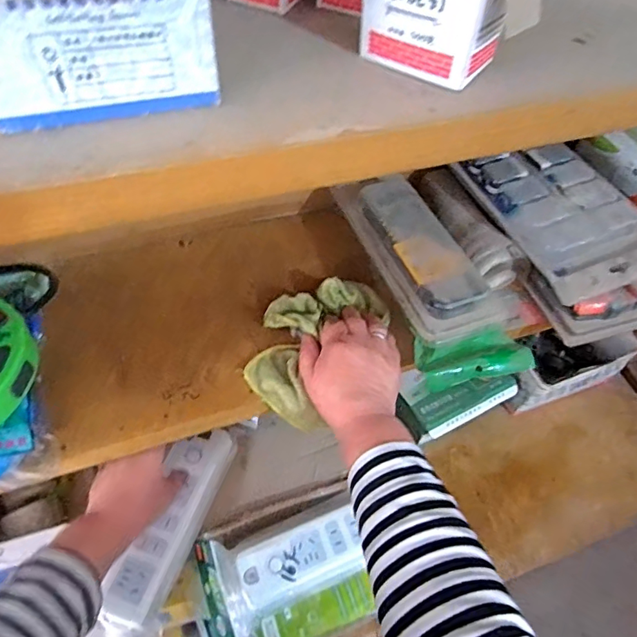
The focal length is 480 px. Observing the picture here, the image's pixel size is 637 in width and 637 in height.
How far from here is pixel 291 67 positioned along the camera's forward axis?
29.3cm

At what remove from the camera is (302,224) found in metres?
0.605

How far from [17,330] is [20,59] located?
0.895ft

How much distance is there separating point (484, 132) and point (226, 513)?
1.516 ft

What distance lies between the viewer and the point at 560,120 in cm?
29.1

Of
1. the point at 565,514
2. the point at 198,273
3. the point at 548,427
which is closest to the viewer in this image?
the point at 198,273

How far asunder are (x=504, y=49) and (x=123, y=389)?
1.371 ft

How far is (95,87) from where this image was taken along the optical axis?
0.759ft

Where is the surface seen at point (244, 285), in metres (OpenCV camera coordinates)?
(-0.084, -0.037, 0.537)

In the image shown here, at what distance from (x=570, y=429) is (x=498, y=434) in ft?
0.417

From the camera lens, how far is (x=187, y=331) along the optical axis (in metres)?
0.500

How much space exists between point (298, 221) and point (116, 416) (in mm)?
316

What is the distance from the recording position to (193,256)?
1.821 feet

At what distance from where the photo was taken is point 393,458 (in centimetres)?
36.4

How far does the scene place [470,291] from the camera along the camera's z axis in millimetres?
443

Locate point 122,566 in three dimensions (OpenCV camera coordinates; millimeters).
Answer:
(-190, 240, 462)

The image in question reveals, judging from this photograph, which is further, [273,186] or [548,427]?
[548,427]

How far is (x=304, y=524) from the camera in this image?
553 mm

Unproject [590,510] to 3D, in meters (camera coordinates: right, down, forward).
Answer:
(0.385, 0.272, 0.677)

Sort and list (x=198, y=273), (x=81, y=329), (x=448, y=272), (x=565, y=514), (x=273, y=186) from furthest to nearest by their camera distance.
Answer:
(x=565, y=514)
(x=198, y=273)
(x=81, y=329)
(x=448, y=272)
(x=273, y=186)

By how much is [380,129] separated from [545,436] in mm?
647

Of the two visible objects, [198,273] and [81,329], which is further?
[198,273]
